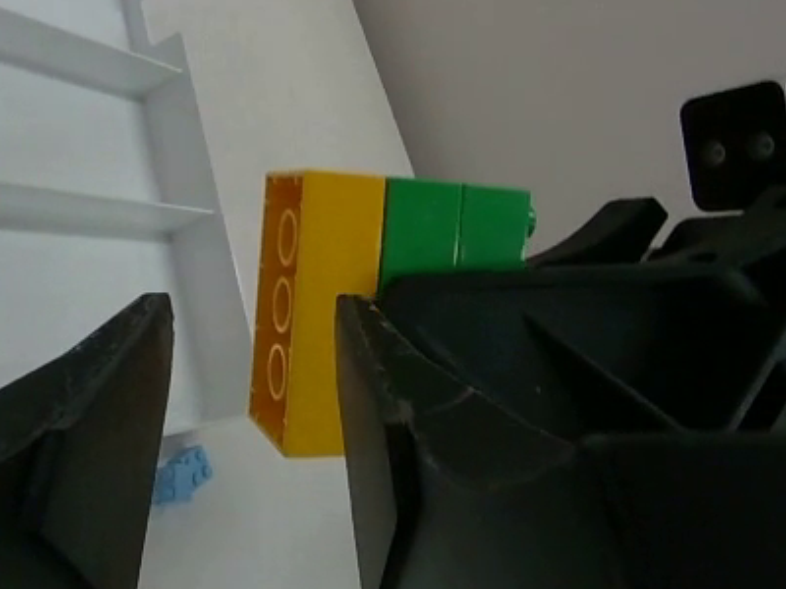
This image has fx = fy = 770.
How far are the fingers' ends from the yellow brick @ column 321, row 214? 0.029 metres.
What is the Euclidean distance from the gripper fingertips to the green brick @ column 421, row 209? 0.049 metres.
